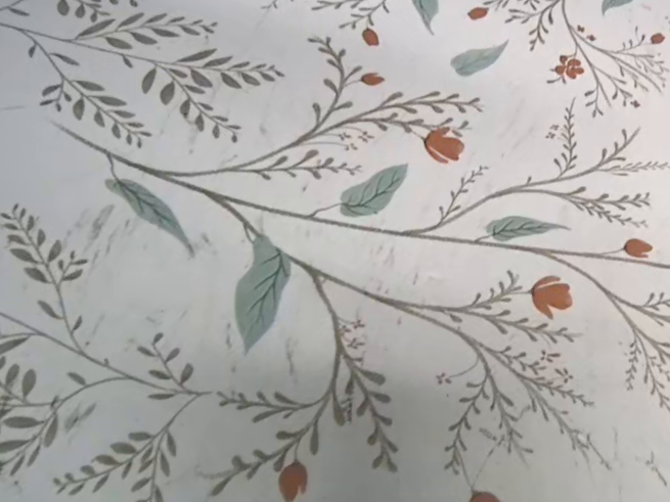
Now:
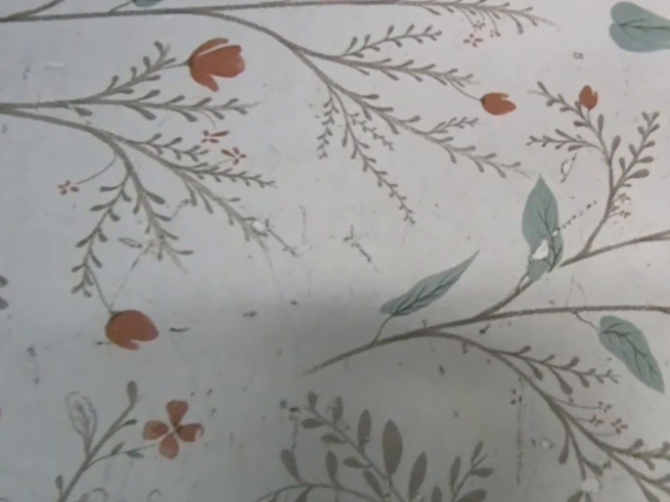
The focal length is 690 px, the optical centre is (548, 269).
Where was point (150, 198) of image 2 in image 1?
[503, 400]
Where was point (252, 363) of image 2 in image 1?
out of view
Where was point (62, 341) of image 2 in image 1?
out of view
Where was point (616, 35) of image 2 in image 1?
out of view
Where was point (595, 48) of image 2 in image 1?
out of view
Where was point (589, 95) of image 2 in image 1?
out of view
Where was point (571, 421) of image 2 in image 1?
out of view
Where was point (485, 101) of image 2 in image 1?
out of view
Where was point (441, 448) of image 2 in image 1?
out of view
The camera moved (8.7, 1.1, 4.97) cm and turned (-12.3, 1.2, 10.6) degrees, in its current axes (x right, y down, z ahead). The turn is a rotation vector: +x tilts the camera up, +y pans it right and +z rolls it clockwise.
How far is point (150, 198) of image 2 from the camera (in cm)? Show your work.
Match in image 1: (503, 400)
Lens distortion: small, but non-square pixels can throw off triangulation
Depth ~ 18.0 cm
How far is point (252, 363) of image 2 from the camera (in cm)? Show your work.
Match in image 1: out of view, so can't triangulate
Depth ~ 16.8 cm
